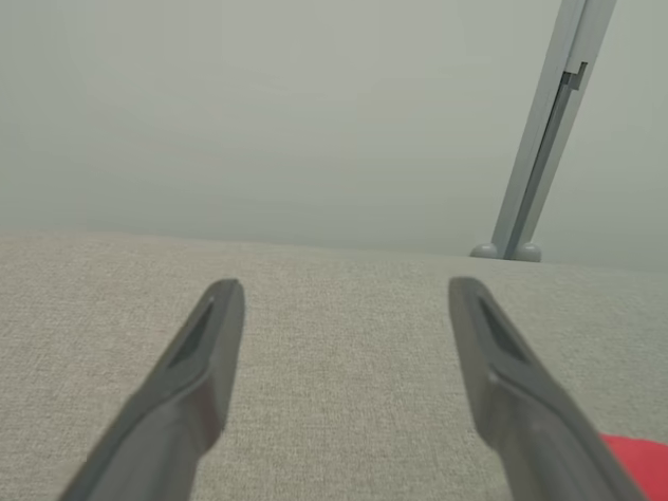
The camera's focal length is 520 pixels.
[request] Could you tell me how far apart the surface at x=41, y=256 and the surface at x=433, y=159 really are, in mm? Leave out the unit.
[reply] 493
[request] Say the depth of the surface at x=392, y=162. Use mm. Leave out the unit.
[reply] 703
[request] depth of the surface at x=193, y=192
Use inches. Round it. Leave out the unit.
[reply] 28
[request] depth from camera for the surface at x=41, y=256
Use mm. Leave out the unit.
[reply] 386
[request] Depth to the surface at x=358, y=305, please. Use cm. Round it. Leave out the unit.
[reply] 35
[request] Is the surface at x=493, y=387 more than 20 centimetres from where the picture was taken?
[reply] no
